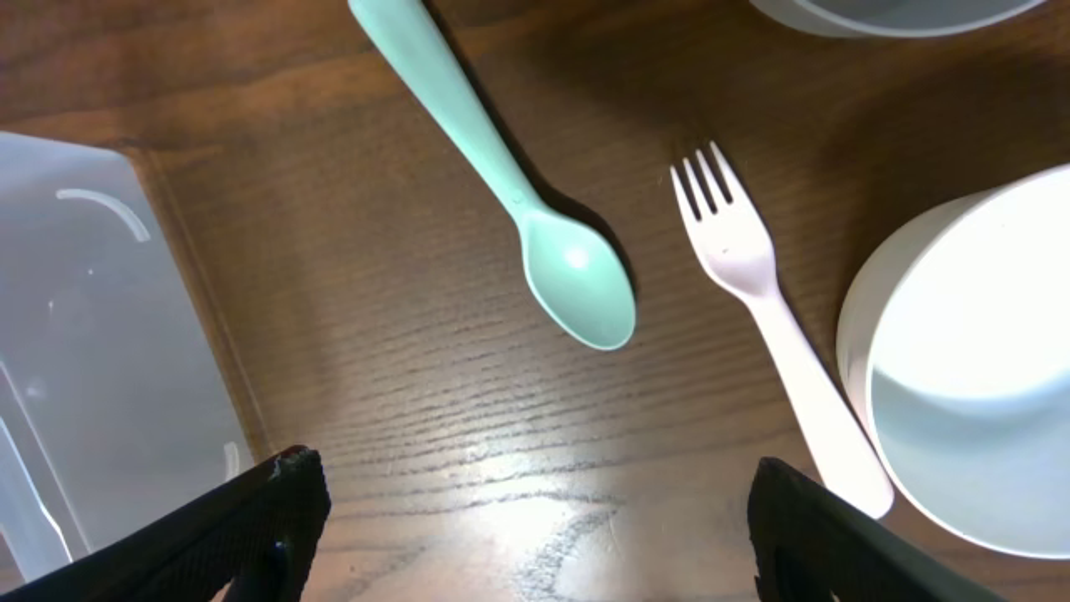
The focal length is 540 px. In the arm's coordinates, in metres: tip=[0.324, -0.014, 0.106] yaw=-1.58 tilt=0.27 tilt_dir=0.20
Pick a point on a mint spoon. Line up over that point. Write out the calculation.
Mint spoon: pixel (577, 276)
Where the gripper would land: (548, 338)
Gap right in the image ≈ 0.011 m
Gap up in the image ≈ 0.026 m
Image right, in the arm's axes = (cos(yaw), sin(yaw)) = (cos(-1.58), sin(-1.58)) = (-0.009, -1.000)
Image up, in the arm's axes = (-sin(yaw), cos(yaw)) = (1.000, -0.009)
Move = gap right × image right + gap up × image up = 0.011 × (-0.009, -1.000) + 0.026 × (1.000, -0.009) = (0.026, -0.011) m
Goal = tip + move = (0.324, -0.014) + (0.026, -0.011) = (0.350, -0.025) m
Distance to move = √(0.026² + (-0.011)²) = 0.028 m
Already lined up (within 0.02 m)? 0.028 ≥ 0.02, so no
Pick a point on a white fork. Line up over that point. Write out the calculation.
White fork: pixel (726, 228)
Where the gripper would land: (548, 338)
Gap right in the image ≈ 0.064 m
Gap up in the image ≈ 0.044 m
Image right, in the arm's axes = (cos(yaw), sin(yaw)) = (cos(-1.58), sin(-1.58)) = (-0.009, -1.000)
Image up, in the arm's axes = (-sin(yaw), cos(yaw)) = (1.000, -0.009)
Move = gap right × image right + gap up × image up = 0.064 × (-0.009, -1.000) + 0.044 × (1.000, -0.009) = (0.043, -0.064) m
Goal = tip + move = (0.324, -0.014) + (0.043, -0.064) = (0.367, -0.078) m
Distance to move = √(0.043² + (-0.064)²) = 0.077 m
Already lined up (within 0.02 m)? 0.077 ≥ 0.02, so no
